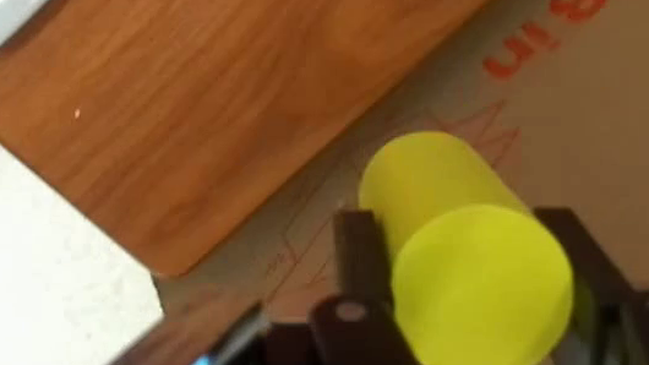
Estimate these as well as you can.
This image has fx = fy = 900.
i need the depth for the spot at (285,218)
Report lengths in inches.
~16.8 in.
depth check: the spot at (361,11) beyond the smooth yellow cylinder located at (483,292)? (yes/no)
Yes.
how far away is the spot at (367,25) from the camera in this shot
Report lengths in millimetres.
~418 mm.
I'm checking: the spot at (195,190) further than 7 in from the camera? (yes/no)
Yes.
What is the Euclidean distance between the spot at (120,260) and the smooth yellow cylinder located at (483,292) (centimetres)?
~110.8 cm.
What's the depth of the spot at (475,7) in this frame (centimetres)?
~42.2 cm.
